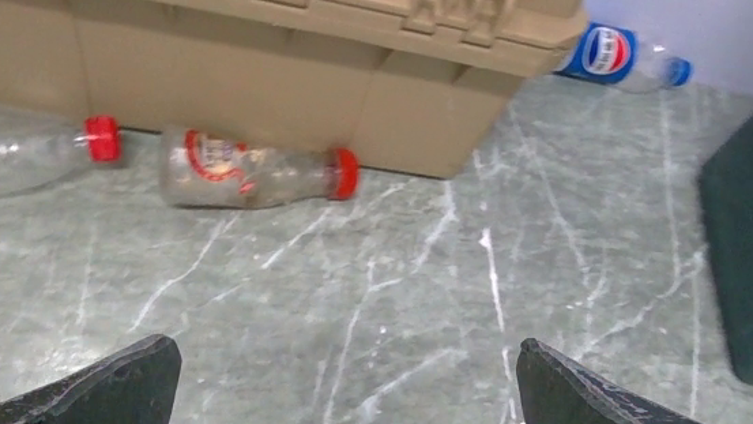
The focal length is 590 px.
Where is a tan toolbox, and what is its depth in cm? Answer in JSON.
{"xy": [313, 49], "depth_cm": 38.9}
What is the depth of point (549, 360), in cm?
12.4
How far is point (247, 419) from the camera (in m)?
0.389
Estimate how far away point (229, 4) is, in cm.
33.7
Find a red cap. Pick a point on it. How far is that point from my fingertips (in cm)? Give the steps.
Where the fingertips would meet: pixel (346, 348), depth ≈ 14.9 cm
Red cap: pixel (101, 126), depth ≈ 41.1 cm
Forward = object depth − fingertip depth = 41.1 − 14.9 = 26.2 cm
Right of the fingertips ≈ -18.3 cm
Down from the fingertips ≈ -12.5 cm
Distance = √(forward² + right² + down²) = √(26.2² + (-18.3)² + (-12.5)²) = 34.3 cm
